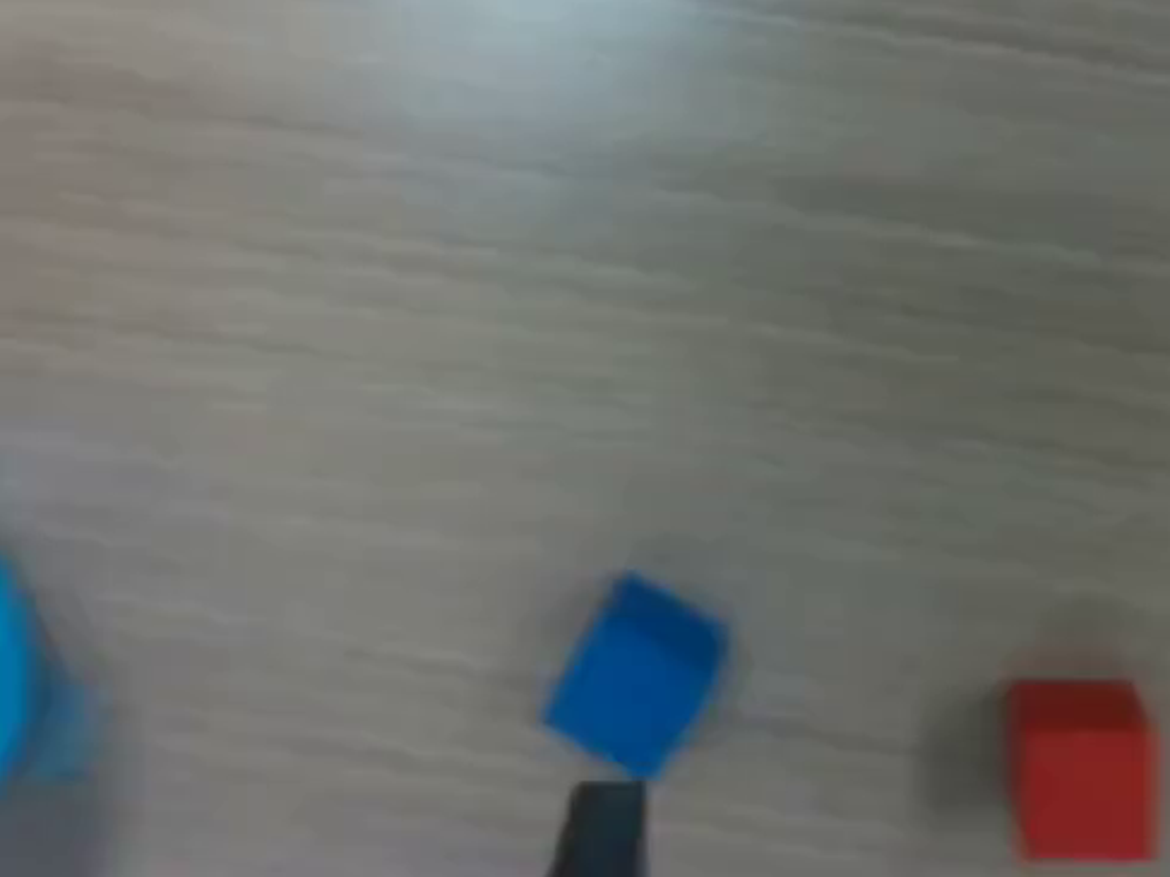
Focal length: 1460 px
Q1. Turn the picture a full 360 degrees. Is the blue cube seen at (635, 685) now to the left or right of the red cube seen at (1084, 734)?
A1. left

Q2. Pulling a string tight with the red cube seen at (1084, 734) as the anchor and the blue cube seen at (635, 685) as the far end, which way does it stretch in the image, right or left?
A2. left

